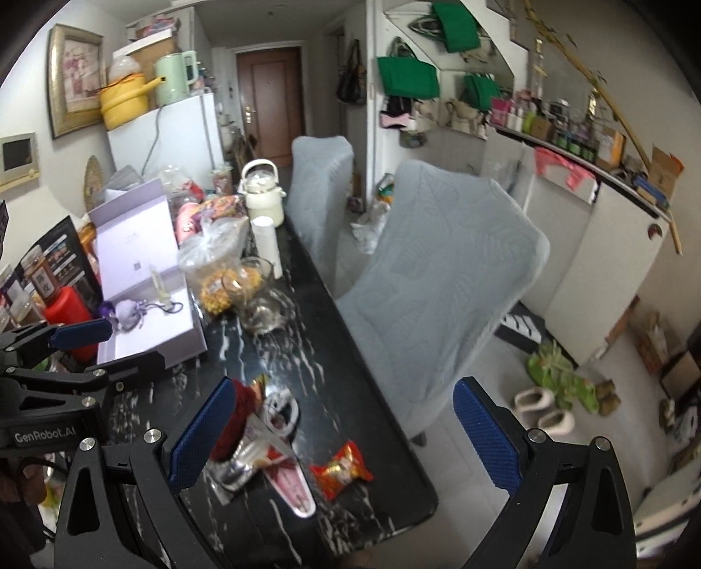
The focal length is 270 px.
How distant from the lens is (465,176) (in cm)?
51.4

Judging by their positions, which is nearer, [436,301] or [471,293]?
[471,293]

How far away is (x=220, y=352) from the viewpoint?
1.400 ft

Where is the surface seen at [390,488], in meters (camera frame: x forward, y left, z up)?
(0.269, -0.055, -0.233)

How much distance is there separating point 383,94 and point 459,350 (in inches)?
74.76

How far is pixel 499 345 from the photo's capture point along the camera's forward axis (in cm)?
128.1

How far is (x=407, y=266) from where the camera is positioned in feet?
2.05

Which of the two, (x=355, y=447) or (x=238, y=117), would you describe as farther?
(x=238, y=117)

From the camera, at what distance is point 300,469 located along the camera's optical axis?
0.933 ft

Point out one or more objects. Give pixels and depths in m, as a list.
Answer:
- red snack packet (342, 471): 0.259 m

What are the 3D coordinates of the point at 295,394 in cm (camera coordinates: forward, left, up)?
(37.2, 7.2, -13.9)

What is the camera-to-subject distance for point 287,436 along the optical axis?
309 mm

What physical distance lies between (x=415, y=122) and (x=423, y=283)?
169.4 centimetres

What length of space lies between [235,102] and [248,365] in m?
3.89

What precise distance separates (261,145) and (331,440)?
13.452ft

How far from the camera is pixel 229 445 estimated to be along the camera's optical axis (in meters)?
0.25

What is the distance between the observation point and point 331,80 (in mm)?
2438

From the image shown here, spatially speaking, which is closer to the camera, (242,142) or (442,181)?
(442,181)
